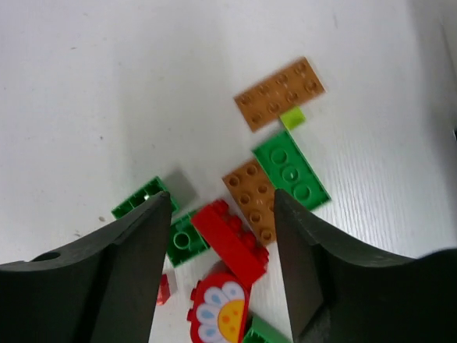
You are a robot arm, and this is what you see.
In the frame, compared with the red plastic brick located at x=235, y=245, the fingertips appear higher.
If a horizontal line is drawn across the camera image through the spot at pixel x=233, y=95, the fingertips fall below it.
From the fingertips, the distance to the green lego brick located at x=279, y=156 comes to 9.8 cm.
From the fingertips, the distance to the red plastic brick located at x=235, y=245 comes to 8.1 cm.
